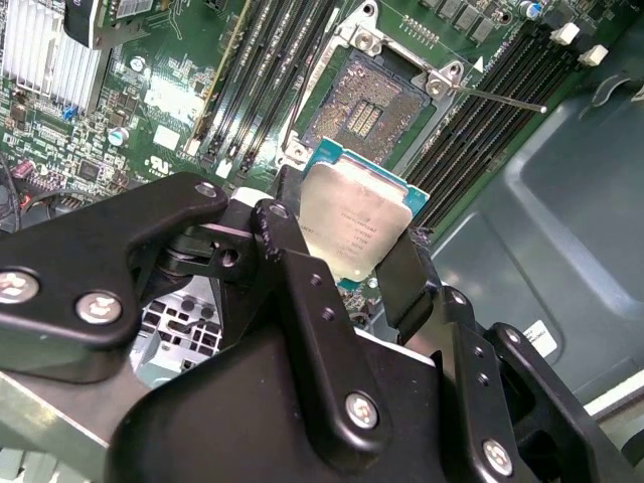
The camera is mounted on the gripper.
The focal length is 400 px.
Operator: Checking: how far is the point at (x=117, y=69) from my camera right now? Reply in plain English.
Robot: In this image, the depth of the point at (x=117, y=69) is roughly 21.4 cm.
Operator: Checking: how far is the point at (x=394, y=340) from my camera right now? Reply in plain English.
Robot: In this image, the depth of the point at (x=394, y=340) is roughly 27.5 cm.
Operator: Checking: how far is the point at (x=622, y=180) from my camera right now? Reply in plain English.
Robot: In this image, the depth of the point at (x=622, y=180) is roughly 17.4 cm.
